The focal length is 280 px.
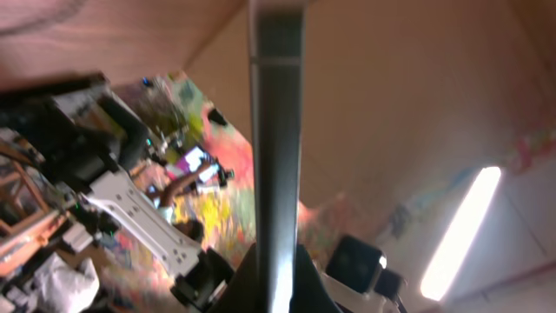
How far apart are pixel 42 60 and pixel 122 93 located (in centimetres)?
215.8

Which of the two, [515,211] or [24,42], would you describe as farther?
[515,211]

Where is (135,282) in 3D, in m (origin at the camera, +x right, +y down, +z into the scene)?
(-1.629, 1.414, 3.162)

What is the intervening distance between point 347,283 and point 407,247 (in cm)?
331.9

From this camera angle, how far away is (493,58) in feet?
2.35

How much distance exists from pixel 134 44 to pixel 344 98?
1.823 feet

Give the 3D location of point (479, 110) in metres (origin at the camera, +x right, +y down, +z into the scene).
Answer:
(0.556, -0.128, 0.771)

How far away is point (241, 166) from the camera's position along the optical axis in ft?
8.78

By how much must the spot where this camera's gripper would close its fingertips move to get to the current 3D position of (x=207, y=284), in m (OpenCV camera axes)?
(-0.113, 0.169, 0.351)

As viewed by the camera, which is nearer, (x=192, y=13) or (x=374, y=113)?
(x=192, y=13)

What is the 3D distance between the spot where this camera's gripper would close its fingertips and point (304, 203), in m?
0.90

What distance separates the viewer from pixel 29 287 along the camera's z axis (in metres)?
1.51

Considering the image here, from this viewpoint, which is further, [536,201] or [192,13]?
[536,201]

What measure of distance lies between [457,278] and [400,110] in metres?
2.83

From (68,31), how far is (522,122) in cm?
102.8

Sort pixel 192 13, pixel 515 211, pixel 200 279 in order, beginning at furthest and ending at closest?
pixel 515 211, pixel 192 13, pixel 200 279

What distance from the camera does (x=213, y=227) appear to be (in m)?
2.96

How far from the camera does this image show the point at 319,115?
86.0cm

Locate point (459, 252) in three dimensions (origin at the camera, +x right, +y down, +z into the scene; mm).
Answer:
(1768, 934, 2735)

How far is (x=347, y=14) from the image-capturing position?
2.450 ft

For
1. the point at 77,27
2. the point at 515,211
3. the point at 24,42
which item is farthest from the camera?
the point at 515,211

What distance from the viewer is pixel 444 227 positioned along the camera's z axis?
2975 millimetres

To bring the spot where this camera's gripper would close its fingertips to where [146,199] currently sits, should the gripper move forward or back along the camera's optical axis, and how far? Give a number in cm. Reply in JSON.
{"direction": "forward", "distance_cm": 34.4}

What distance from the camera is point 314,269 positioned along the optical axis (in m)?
0.07

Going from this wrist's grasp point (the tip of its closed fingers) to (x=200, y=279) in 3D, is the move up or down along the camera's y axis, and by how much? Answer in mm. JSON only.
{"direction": "down", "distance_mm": 160}

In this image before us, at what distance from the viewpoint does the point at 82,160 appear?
15.83 inches

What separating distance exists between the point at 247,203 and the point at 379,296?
2.65 meters
